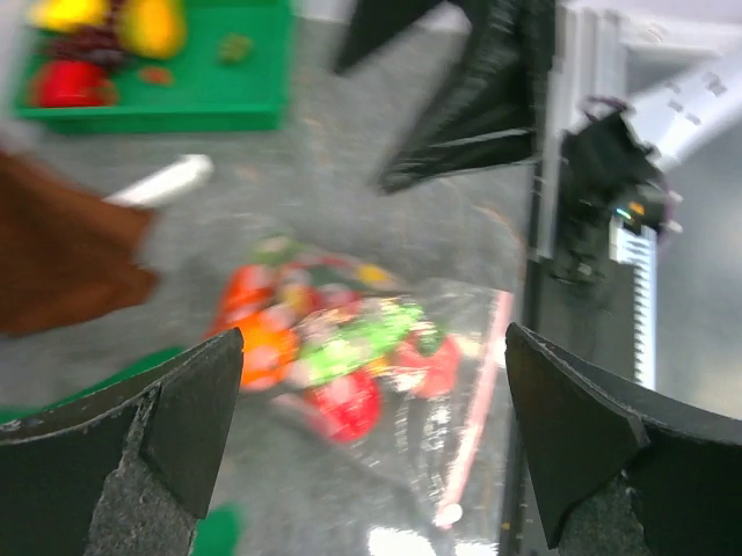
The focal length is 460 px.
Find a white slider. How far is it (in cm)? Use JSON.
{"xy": [153, 191], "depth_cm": 58.8}
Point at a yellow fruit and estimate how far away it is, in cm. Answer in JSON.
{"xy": [153, 22], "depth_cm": 62.6}
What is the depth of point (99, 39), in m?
0.633
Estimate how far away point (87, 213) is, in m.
0.413
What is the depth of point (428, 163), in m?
0.217
